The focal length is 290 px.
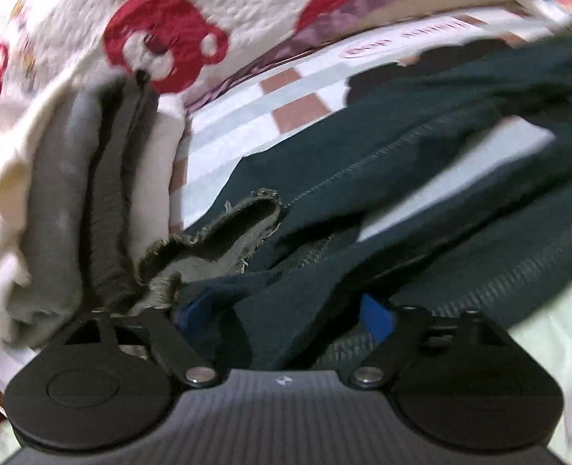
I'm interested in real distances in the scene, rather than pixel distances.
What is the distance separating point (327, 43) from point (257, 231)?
0.437 meters

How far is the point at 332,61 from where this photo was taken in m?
0.400

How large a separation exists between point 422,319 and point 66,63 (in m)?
0.656

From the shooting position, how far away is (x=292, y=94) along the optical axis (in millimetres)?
378

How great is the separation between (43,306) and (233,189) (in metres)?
0.205

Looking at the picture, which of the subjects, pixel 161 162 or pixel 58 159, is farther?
pixel 161 162

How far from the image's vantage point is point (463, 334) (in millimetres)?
73

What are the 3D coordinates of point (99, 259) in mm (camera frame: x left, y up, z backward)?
(141, -21, -184)

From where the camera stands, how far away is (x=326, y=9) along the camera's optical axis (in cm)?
40.1

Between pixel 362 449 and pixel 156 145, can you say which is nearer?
pixel 362 449

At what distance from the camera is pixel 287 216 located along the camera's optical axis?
216 mm

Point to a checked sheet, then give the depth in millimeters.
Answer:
(263, 103), 394 millimeters

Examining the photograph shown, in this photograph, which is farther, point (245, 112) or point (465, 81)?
point (245, 112)

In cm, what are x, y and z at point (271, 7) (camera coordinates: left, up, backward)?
(2.5, 39.2, -38.8)

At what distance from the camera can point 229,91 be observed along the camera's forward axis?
478 millimetres

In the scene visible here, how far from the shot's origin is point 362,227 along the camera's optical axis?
21.1cm

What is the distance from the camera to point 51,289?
0.149 meters

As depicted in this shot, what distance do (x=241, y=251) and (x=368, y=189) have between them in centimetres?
10.5
